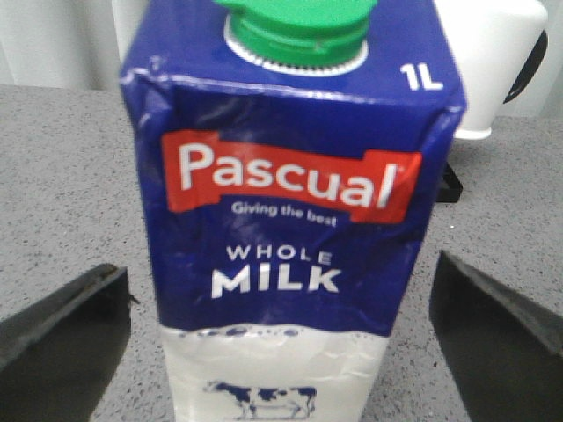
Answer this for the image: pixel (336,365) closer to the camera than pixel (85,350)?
no
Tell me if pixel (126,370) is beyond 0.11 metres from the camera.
yes
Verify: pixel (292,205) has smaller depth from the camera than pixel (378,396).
yes
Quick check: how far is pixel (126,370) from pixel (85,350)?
The direct distance between pixel (126,370) and pixel (85,350) works out to 0.171 metres.
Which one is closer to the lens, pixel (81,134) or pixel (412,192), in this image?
Comparing how far pixel (81,134) and pixel (412,192) are from the camera, the nearer is pixel (412,192).
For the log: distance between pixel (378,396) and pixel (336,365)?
A straight line from pixel (378,396) to pixel (336,365) would be 0.107 metres long.
